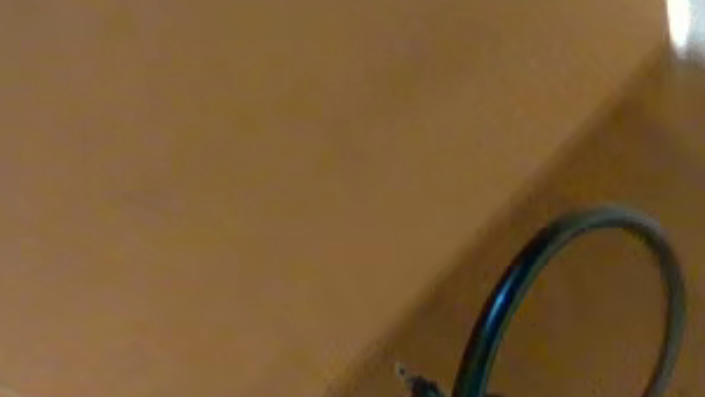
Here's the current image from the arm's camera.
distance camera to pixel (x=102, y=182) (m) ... 0.326
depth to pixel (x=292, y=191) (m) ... 0.390
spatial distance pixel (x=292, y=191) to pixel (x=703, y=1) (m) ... 0.308
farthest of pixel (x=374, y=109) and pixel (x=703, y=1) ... pixel (x=703, y=1)
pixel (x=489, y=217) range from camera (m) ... 0.506
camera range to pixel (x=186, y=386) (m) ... 0.410
